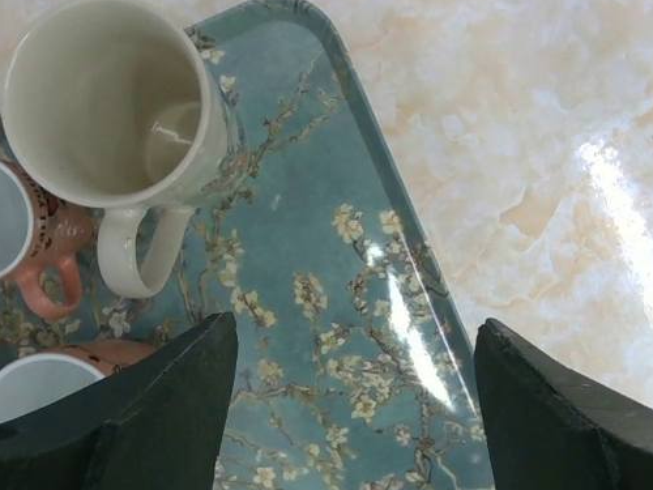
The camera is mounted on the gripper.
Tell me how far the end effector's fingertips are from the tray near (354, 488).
approximately 27.6 centimeters
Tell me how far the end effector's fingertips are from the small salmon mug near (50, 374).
approximately 21.9 centimeters
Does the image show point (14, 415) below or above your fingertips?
below
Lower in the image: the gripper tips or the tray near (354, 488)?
the tray near (354, 488)
